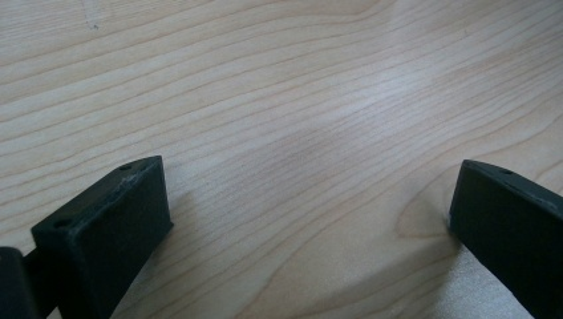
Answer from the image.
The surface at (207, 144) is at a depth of 10.9 cm.
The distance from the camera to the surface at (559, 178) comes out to 10.7 cm.
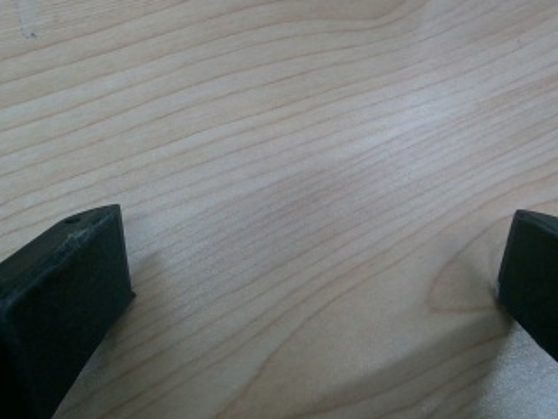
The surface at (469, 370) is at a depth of 9.2 cm.
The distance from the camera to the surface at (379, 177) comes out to 11.2 cm.
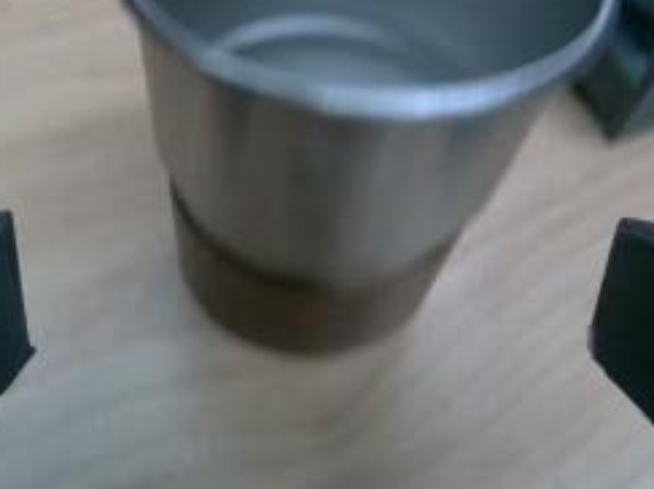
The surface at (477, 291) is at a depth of 15.9 cm.
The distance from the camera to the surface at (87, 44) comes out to 19.4 cm.
